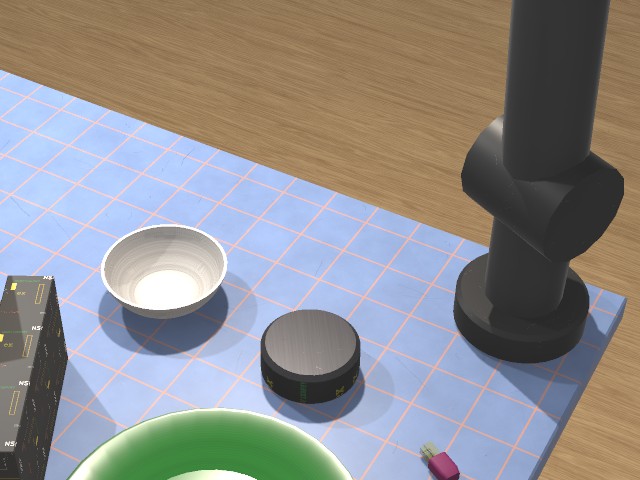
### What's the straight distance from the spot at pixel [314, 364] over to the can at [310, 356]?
1.0 cm

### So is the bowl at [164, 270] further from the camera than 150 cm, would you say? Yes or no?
no

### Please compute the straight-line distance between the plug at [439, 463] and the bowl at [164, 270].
33.1 cm

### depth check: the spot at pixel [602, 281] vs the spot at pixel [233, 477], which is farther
the spot at pixel [602, 281]

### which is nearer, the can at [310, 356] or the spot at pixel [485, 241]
the can at [310, 356]

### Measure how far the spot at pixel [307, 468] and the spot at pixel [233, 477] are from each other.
5.9 cm

